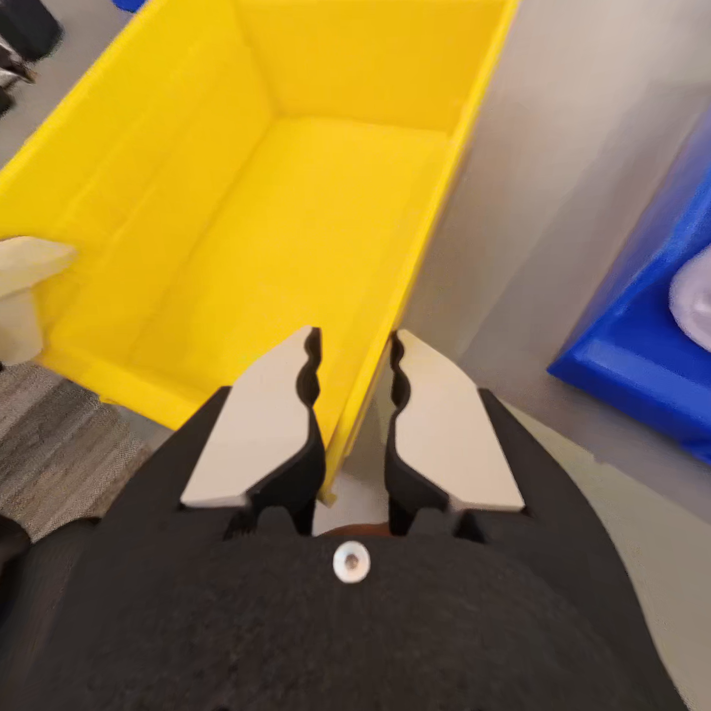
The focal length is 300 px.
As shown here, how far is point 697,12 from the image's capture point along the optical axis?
24.5 cm

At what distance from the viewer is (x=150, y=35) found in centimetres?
18.5

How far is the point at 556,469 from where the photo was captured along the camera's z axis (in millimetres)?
69

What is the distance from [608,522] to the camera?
0.493 ft

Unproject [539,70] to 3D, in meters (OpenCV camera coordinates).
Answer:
(0.157, -0.242, 0.254)

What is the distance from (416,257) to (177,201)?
0.683ft

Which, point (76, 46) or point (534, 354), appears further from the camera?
point (76, 46)

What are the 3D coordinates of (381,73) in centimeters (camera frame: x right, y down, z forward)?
(2.0, -21.1, 22.4)

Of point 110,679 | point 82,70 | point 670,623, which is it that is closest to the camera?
point 110,679

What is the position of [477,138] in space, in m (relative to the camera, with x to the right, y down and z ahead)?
(0.099, -0.176, 0.242)

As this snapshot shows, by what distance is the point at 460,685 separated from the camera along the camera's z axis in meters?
0.04

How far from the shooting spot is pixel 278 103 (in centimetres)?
27.1

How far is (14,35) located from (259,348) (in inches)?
24.46

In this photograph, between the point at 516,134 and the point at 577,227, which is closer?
the point at 577,227

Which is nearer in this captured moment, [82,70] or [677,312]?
[677,312]

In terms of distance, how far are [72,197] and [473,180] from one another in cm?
26.5

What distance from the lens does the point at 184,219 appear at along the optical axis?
235 mm

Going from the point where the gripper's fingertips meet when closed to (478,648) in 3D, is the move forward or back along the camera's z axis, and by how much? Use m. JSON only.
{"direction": "back", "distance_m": 0.102}

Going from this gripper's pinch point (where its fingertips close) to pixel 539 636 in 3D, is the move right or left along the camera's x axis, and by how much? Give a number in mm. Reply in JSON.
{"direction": "right", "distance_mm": 26}

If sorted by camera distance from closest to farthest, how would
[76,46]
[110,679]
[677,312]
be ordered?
[110,679] < [677,312] < [76,46]

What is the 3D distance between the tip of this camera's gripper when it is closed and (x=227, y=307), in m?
0.13

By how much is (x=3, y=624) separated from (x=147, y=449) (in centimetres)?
91.0

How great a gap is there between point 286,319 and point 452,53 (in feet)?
0.68

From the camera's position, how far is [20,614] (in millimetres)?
162

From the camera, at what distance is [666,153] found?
8.23 inches

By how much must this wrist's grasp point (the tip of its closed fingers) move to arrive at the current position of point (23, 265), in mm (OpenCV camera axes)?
(-164, -34, 4)

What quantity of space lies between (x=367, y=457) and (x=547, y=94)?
319mm
